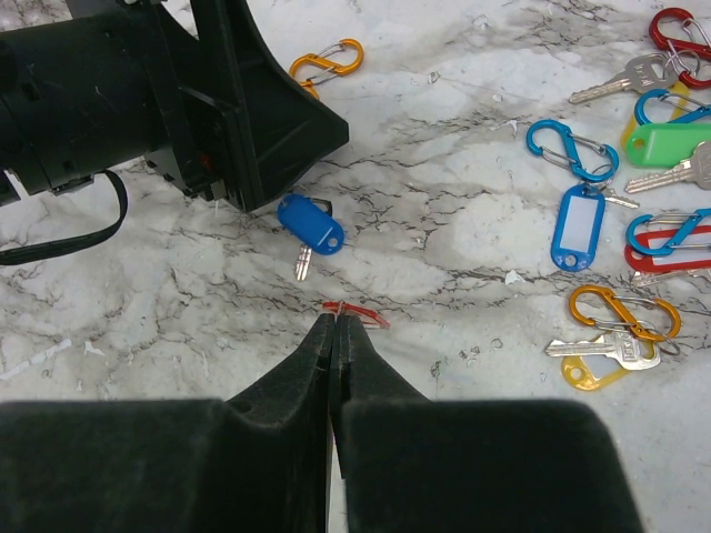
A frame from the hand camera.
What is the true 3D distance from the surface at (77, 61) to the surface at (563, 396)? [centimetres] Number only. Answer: 26.2
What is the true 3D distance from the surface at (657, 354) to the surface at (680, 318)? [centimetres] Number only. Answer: 2.3
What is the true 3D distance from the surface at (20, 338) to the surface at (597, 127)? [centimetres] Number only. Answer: 40.3
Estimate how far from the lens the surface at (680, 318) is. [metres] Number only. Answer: 0.219
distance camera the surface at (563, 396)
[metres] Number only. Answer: 0.225
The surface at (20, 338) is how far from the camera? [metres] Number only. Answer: 0.309
